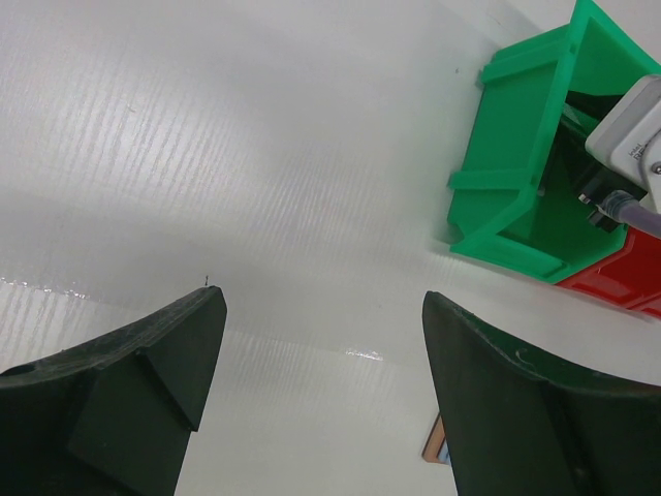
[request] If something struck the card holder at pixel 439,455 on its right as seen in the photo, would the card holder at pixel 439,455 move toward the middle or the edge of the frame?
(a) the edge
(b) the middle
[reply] (b) the middle
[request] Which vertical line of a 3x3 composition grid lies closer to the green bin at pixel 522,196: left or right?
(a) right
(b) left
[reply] (a) right
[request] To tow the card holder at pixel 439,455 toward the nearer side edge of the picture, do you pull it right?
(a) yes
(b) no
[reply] (a) yes
